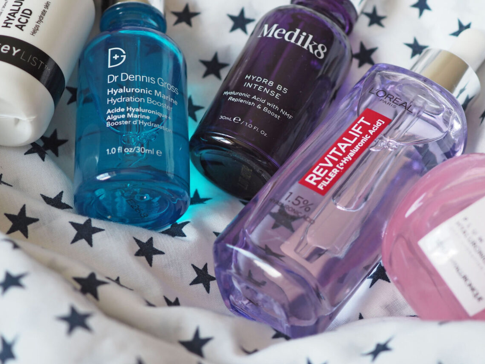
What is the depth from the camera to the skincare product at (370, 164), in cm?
31.3
